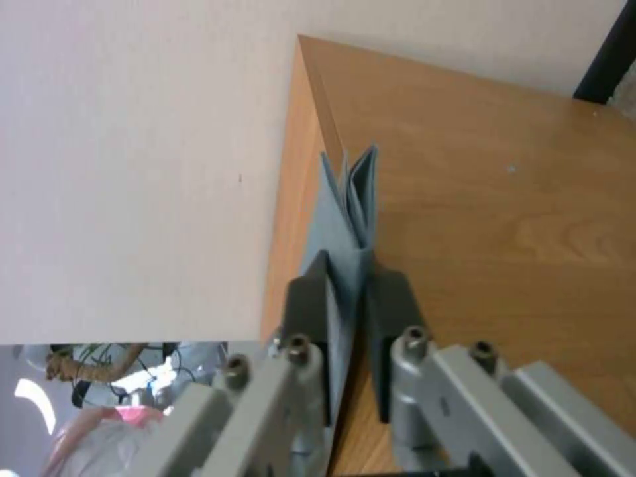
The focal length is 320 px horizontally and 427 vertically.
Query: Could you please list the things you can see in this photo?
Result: I can see a gripper, a folded grey-blue piece of material, a wooden surface, a pale wall-like surface, and some clutter with pink and clear plastic-looking items.
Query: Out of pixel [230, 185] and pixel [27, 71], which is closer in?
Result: pixel [27, 71]
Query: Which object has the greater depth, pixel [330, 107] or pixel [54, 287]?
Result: pixel [54, 287]
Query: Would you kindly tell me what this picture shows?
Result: It shows a two-fingered gripper holding a folded piece of grey-blue material in front of a brown wooden surface.
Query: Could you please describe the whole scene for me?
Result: A grey and black gripper reaches up from the bottom of the view, pinching a folded piece of grey-blue material between its dark fingertips. Behind it are a brown wooden surface on the right and a plain pale surface on the left. In the lower left corner there is some clutter, including what looks like pink and clear plastic, something brown and rope-like, and some thin dark strands.
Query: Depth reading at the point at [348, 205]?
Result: 5.4 inches
